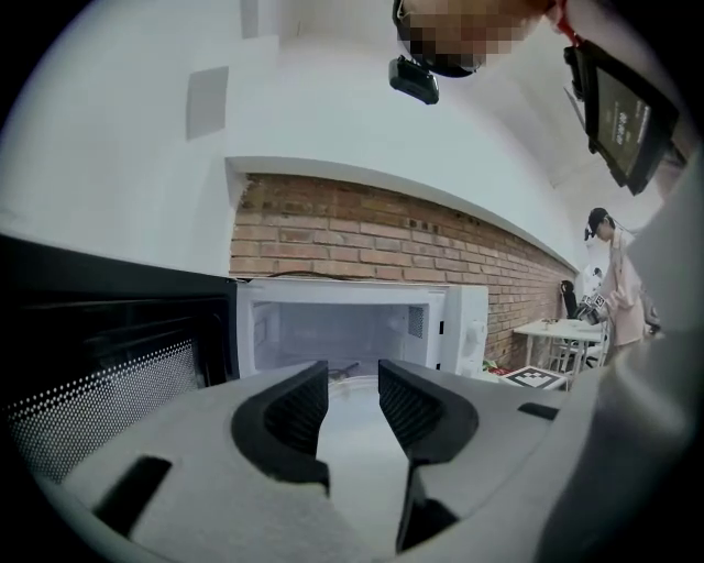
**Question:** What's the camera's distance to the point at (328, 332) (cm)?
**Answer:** 50 cm

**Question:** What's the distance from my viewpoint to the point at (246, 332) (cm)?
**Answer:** 20 cm

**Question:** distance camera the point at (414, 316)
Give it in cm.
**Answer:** 31 cm

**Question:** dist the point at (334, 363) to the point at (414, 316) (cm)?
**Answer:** 26 cm

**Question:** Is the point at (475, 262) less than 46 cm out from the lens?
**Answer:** nope

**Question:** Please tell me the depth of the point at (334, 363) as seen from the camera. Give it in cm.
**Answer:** 43 cm

